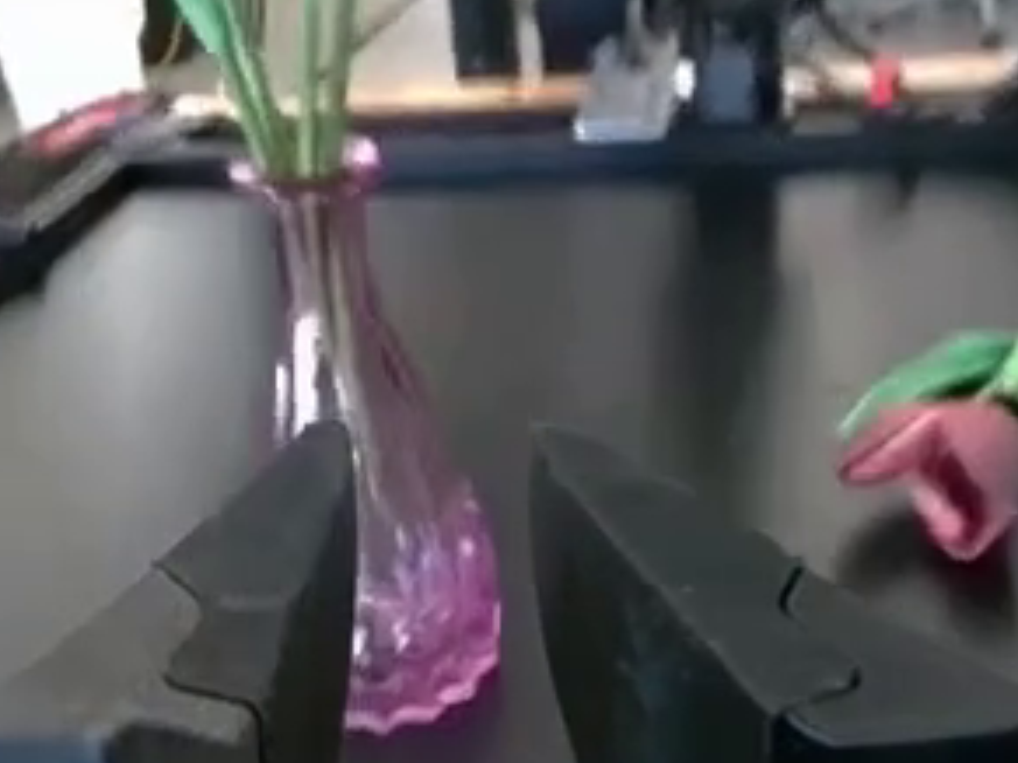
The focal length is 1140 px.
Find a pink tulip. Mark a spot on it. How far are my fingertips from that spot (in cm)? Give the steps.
Where the fingertips would meet: pixel (447, 471), depth ≈ 11.0 cm
Pink tulip: pixel (956, 449), depth ≈ 31.7 cm
Ahead = object depth - fingertip depth = 31.7 - 11.0 = 20.7 cm
Right of the fingertips ≈ 16.3 cm
Down from the fingertips ≈ 3.1 cm
Straight-line distance = √(ahead² + right² + down²) = √(20.7² + 16.3² + 3.1²) = 26.5 cm
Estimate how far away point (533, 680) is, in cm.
29.9
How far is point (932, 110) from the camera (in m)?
0.58
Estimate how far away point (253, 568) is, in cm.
7.4
